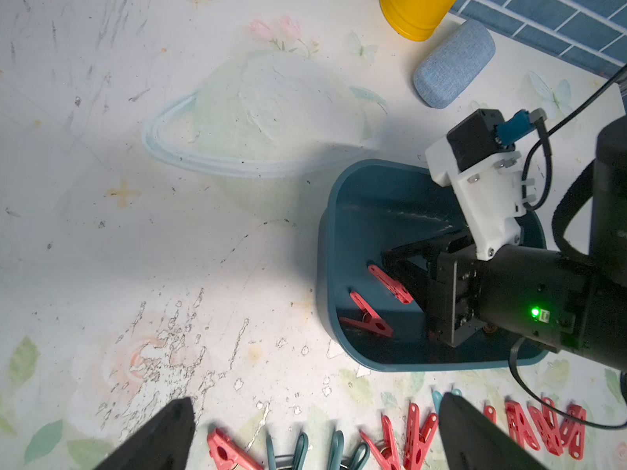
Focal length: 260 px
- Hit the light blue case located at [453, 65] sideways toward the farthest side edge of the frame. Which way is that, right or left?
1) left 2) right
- 1) left
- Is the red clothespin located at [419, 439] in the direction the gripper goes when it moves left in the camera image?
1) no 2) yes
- 1) no
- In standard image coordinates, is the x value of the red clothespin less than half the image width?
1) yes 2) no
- 2) no
